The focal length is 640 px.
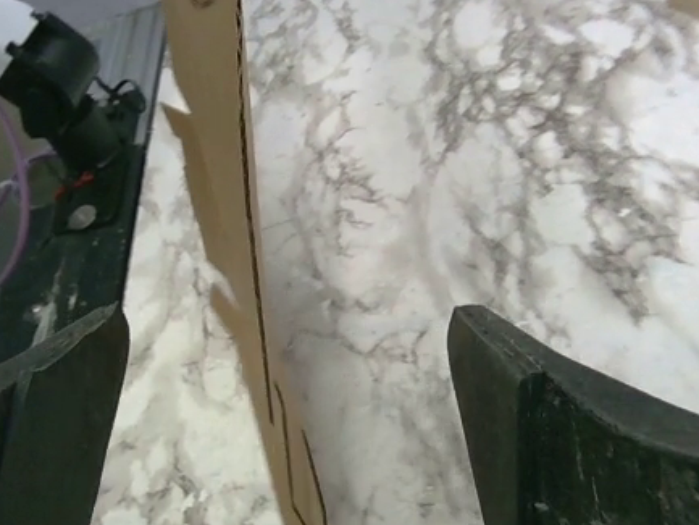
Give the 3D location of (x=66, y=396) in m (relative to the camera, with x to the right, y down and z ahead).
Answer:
(-0.050, 0.024, 0.109)

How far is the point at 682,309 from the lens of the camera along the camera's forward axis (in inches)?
16.00

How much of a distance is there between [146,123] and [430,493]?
1.604 ft

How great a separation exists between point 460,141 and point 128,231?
0.310m

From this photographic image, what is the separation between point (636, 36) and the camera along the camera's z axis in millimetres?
557

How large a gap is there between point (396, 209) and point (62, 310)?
30.1 centimetres

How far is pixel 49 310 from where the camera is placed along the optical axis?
0.542 m

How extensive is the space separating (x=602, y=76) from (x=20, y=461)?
550 millimetres

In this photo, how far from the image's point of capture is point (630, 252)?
1.436 feet

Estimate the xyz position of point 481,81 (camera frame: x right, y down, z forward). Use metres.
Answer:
(0.119, -0.163, 0.573)

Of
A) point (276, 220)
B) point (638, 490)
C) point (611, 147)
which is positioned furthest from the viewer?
point (276, 220)

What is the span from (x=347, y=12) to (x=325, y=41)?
51 mm

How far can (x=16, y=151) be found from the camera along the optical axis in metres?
0.672

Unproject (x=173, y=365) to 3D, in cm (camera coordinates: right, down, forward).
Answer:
(-13.4, 7.8, 47.9)

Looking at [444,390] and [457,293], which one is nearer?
[444,390]

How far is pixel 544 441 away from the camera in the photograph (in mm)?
95

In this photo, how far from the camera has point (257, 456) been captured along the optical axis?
0.420 meters

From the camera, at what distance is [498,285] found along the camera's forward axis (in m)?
0.449

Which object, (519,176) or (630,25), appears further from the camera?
(630,25)

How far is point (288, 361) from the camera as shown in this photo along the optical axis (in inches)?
17.97

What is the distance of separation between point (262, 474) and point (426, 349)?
13.5cm

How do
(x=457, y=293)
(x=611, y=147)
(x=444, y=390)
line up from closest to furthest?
1. (x=444, y=390)
2. (x=457, y=293)
3. (x=611, y=147)

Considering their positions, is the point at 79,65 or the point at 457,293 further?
the point at 79,65
